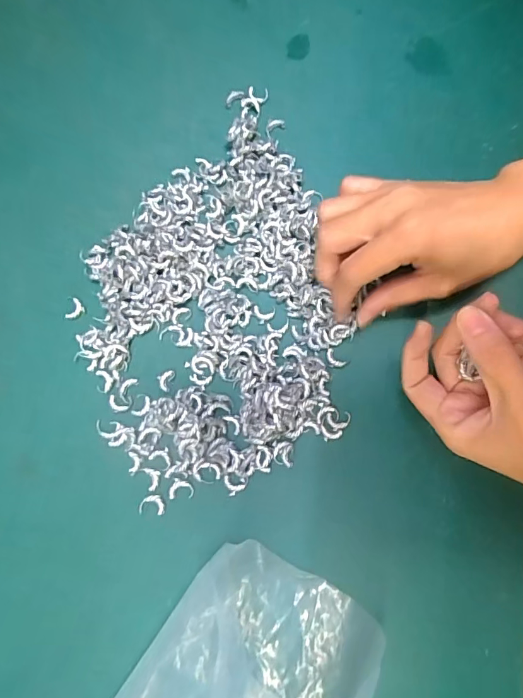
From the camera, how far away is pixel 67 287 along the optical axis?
0.322 metres

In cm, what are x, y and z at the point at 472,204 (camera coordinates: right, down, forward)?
(11.2, -7.4, 22.3)

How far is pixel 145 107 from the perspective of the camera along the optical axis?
349 millimetres

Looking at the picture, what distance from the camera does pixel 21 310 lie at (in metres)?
0.326

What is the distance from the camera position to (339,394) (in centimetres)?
27.4

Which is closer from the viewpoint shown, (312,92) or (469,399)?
(469,399)

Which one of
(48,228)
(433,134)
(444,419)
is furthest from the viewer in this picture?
(48,228)

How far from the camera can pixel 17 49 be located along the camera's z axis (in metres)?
0.381

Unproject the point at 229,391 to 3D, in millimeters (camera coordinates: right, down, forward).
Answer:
(-16, 29, 289)

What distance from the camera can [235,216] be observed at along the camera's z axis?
1.013 ft

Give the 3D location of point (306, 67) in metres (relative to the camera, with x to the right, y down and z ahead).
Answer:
(0.038, -0.202, 0.336)

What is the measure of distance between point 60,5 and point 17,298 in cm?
23.3

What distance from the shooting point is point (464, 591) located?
24.1cm

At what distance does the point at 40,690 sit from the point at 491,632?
26.2cm

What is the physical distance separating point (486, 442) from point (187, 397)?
0.574 feet

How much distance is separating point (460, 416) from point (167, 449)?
0.175 m

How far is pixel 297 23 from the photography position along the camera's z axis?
0.348 meters

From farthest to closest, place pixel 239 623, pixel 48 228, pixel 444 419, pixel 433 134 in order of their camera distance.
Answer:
pixel 48 228 → pixel 433 134 → pixel 239 623 → pixel 444 419

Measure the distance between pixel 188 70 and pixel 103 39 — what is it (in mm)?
75

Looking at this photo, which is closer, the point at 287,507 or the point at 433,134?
the point at 287,507

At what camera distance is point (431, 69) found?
1.042 ft

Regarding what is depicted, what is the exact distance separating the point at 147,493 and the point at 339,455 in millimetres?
118

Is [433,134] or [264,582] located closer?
[264,582]
